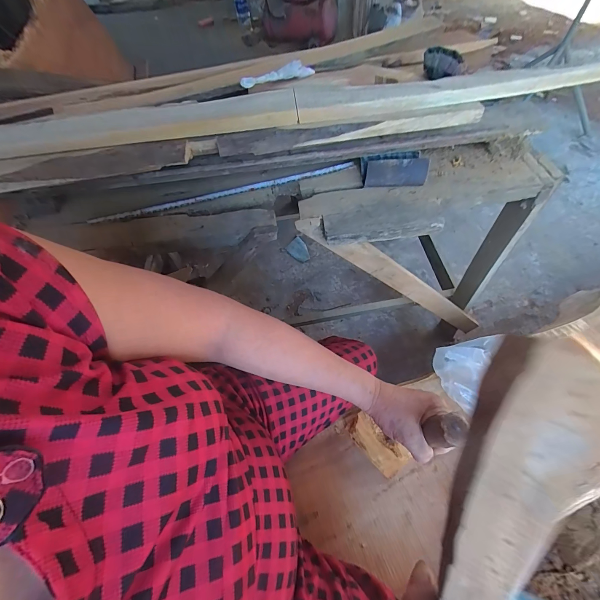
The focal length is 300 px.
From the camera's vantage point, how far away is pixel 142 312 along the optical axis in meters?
0.221

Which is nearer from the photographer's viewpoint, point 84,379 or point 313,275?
point 84,379

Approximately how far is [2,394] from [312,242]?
49.47 inches

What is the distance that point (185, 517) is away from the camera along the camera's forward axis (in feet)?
0.632

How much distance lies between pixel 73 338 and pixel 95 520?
9.7cm

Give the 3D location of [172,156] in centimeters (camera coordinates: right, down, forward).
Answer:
(-18.9, -21.3, 44.1)

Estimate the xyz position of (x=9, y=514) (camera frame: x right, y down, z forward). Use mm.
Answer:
(-117, 86, 120)

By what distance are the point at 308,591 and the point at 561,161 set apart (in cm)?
222.7

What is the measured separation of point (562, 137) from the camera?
1.748 meters

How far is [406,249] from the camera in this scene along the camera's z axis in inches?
49.29

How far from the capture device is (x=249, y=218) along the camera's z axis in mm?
510

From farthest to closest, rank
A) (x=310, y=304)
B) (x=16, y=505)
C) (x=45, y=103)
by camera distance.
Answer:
1. (x=310, y=304)
2. (x=45, y=103)
3. (x=16, y=505)

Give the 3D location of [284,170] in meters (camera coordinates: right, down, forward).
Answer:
(-0.029, -0.240, 0.549)

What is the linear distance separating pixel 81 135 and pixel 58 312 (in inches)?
17.21

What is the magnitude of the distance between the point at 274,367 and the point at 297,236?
1.074 meters

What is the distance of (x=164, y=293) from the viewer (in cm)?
25.0

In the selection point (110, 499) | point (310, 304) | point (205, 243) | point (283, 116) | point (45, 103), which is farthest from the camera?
point (310, 304)

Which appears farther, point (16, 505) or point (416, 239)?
point (416, 239)

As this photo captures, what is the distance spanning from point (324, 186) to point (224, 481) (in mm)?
478

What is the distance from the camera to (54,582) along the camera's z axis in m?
0.120

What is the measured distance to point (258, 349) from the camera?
312 millimetres

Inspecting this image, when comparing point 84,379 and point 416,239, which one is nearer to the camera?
point 84,379

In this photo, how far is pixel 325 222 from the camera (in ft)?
1.607
